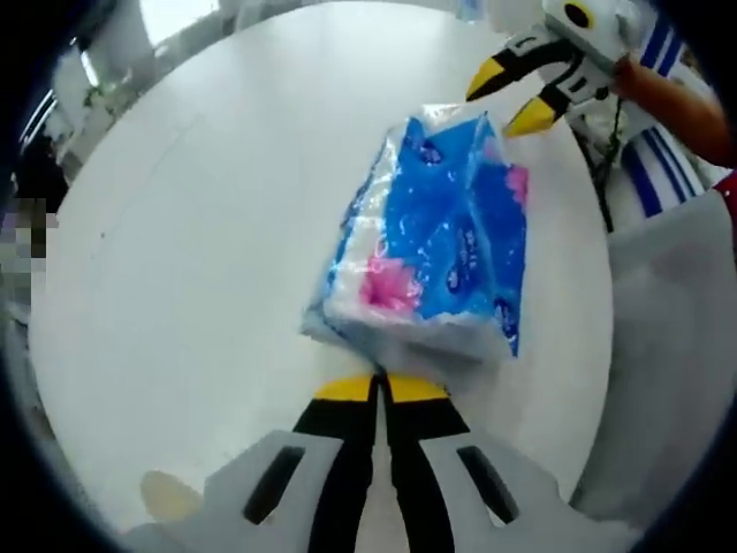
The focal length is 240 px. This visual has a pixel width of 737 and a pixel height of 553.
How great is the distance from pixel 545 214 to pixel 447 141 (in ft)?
0.45

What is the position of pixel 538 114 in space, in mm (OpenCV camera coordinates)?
(123, -120, 129)

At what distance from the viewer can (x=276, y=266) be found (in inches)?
6.31

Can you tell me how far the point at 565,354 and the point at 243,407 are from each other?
0.791ft

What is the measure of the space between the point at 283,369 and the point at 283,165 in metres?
0.17

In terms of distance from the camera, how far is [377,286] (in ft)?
0.38

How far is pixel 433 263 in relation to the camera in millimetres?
115

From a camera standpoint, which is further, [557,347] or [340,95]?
[340,95]

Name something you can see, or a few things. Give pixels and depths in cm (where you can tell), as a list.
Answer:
- blue tissue pack (432, 236): 11.8 cm
- bright window (173, 14)

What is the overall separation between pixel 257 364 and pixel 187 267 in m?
0.10

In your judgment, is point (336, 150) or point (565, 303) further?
point (336, 150)

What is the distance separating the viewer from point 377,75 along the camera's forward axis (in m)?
0.27

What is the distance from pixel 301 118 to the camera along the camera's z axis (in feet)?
0.73

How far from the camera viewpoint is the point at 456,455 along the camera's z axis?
49 mm

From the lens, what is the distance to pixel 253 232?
16.9cm

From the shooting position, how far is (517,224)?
0.443ft

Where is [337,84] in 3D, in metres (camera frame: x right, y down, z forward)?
(-0.054, -0.250, 0.256)
